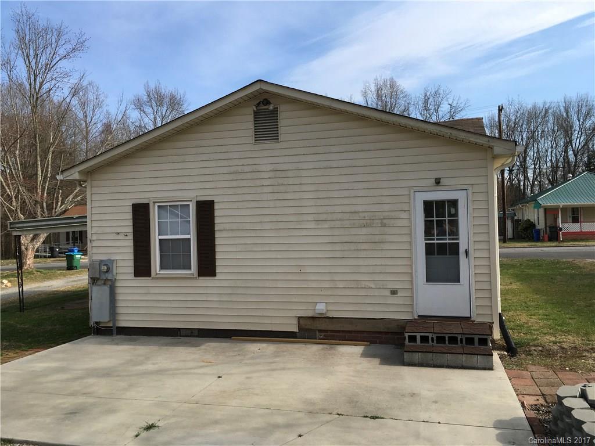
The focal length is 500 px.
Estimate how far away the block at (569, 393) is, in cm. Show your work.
Endpoints: (556, 395), (580, 388)
True size ≈ 25.0 cm
Size in pixels = √((580 - 556)² + (395 - 388)²) = 25 px
Depth = focal length · true size / size in pixels = 500 · 25.0 / 25 = 500.0 cm
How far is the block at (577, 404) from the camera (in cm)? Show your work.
Endpoints: (562, 409), (589, 405)
True size ≈ 24.8 cm
Size in pixels = √((589 - 562)² + (409 - 405)²) = 27 px
Depth = focal length · true size / size in pixels = 500 · 24.8 / 27 = 459.3 cm
